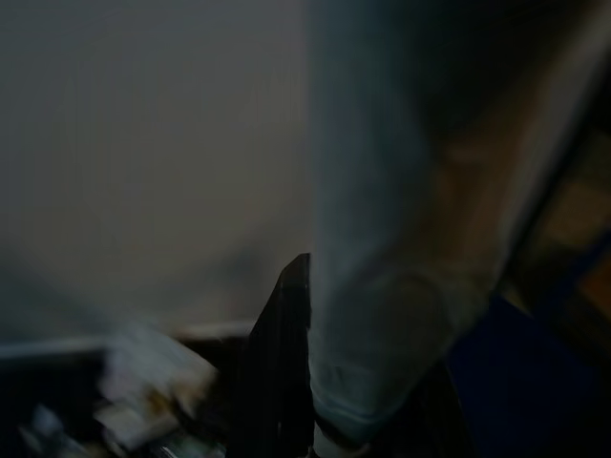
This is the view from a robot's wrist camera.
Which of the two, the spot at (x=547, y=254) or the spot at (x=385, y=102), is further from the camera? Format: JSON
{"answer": "spot at (x=547, y=254)"}
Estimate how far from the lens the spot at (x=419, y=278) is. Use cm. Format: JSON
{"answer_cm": 6.1}
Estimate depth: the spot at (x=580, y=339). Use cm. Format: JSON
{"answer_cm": 85.9}
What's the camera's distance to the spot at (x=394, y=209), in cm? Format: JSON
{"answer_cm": 5.8}
